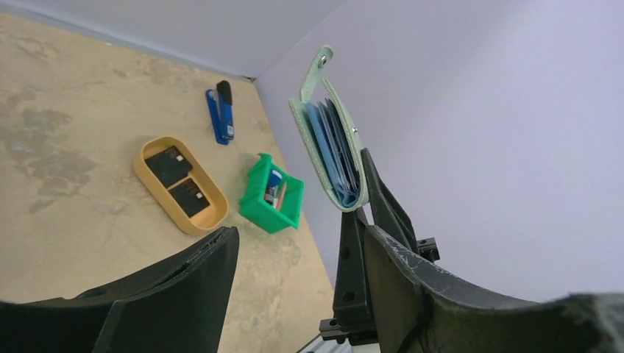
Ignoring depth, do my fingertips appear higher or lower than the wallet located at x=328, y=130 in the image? lower
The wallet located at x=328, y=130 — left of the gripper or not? no
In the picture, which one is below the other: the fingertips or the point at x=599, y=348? the point at x=599, y=348
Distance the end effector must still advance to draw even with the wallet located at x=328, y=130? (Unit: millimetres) 58 millimetres
